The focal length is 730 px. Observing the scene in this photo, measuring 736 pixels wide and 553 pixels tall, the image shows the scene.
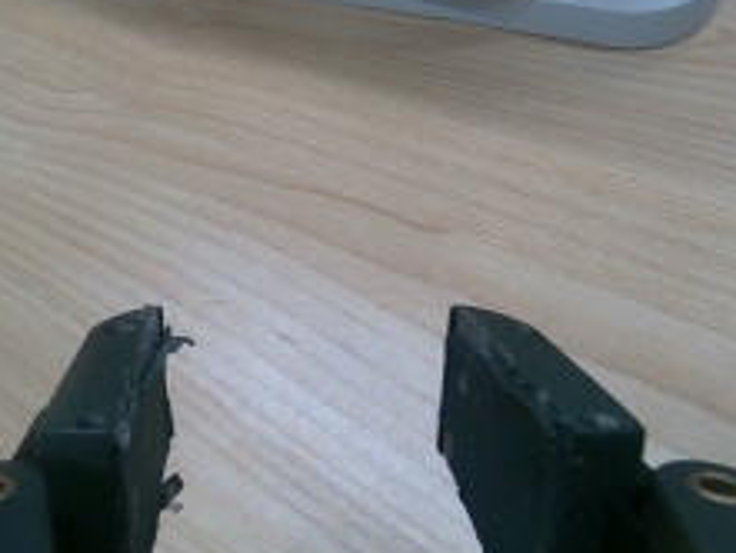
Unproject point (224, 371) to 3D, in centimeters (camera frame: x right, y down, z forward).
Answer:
(-3.7, 2.4, 18.3)

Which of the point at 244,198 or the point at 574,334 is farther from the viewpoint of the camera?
the point at 244,198

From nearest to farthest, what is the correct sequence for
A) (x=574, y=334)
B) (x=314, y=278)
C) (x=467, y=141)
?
(x=574, y=334) → (x=314, y=278) → (x=467, y=141)

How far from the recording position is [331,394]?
17.5cm

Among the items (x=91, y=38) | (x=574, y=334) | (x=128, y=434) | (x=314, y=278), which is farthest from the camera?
(x=91, y=38)

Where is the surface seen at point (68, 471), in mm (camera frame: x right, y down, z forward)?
(-30, 20, 68)

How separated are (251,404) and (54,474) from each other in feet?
0.355

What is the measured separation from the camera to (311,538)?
15.5cm

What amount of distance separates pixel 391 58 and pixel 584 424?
0.621ft

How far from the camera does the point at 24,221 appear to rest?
0.228 meters

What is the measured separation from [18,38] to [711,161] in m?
0.263

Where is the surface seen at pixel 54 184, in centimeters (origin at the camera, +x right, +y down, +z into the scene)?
(-10.7, -3.2, 23.6)

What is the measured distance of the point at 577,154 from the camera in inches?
8.21

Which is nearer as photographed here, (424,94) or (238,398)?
(238,398)

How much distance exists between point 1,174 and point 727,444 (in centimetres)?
23.2

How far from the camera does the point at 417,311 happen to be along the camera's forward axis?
7.31 inches

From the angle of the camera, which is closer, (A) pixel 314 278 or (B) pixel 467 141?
(A) pixel 314 278

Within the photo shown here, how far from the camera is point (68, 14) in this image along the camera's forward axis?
29.8 cm

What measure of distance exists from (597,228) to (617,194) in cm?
1.2

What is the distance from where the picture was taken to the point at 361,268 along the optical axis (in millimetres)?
196

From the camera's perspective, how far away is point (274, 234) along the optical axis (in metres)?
0.207

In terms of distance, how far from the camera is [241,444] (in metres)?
0.170

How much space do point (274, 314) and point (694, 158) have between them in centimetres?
11.4
